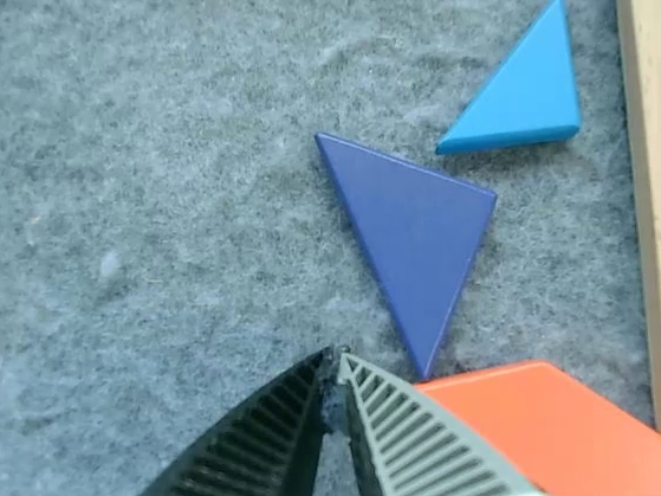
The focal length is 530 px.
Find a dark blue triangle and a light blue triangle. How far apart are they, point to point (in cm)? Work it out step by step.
Dark blue triangle: at (414, 231), depth ≈ 12.6 cm
Light blue triangle: at (526, 89), depth ≈ 12.7 cm
Difference in the image plane ≈ 4.3 cm
Depth difference = 12.7 - 12.6 = 0.1 cm
Distance = √(difference in the image plane² + depth difference²) = √(4.3² + 0.1²) = 4.3 cm
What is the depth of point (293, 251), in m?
0.138
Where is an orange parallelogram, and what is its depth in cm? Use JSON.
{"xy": [568, 432], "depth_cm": 11.9}
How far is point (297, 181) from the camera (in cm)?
14.0
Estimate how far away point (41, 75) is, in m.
0.147
